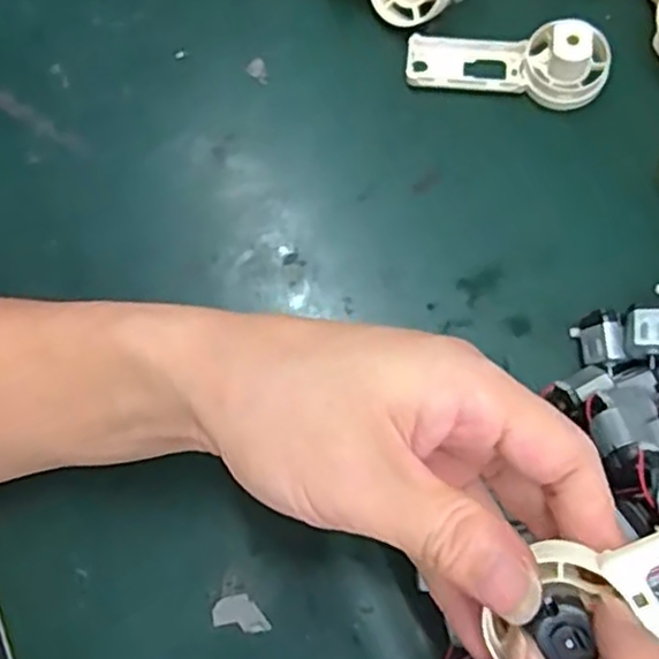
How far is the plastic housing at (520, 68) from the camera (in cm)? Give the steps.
Edge pixels: (405, 64), (611, 64)
Actual size ≈ 9.7 cm
Size in the image = 611 - 405 = 206 px
Focal length ≈ 790 px
Distance from the camera = focal length × actual size / size in the image = 790 × 9.7 / 206 = 37.2 cm
